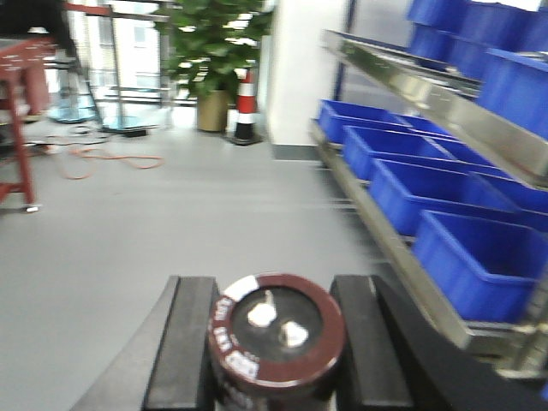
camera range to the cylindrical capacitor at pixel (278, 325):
0.3 feet.
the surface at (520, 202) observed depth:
5.7 feet.
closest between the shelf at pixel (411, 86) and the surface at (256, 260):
The shelf at pixel (411, 86).
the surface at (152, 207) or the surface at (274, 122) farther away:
The surface at (274, 122).
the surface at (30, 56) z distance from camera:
6.3 feet.
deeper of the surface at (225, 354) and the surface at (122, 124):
The surface at (122, 124).
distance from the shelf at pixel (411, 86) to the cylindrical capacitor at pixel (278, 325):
5.2 feet.
